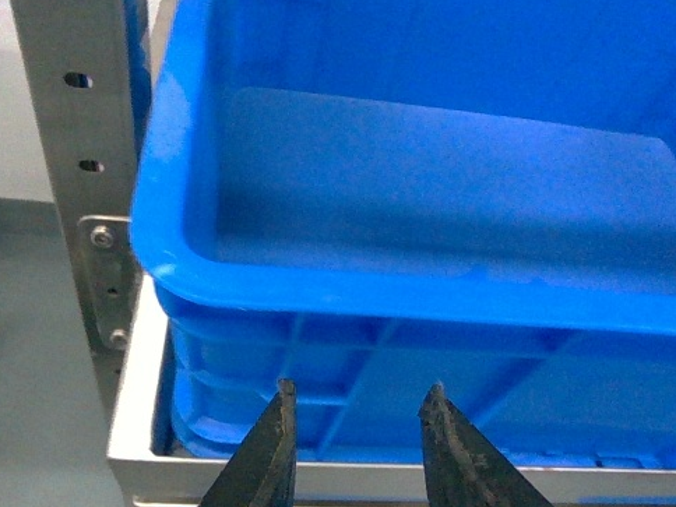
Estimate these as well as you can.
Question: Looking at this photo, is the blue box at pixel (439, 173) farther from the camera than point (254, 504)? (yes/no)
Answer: yes

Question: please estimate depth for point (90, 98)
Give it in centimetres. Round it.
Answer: 28 cm

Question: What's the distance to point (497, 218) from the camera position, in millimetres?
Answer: 437 mm

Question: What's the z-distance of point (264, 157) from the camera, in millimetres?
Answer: 415 mm

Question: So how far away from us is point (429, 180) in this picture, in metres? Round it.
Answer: 0.44 m

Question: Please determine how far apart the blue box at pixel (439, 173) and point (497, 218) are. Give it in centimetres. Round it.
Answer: 6 cm

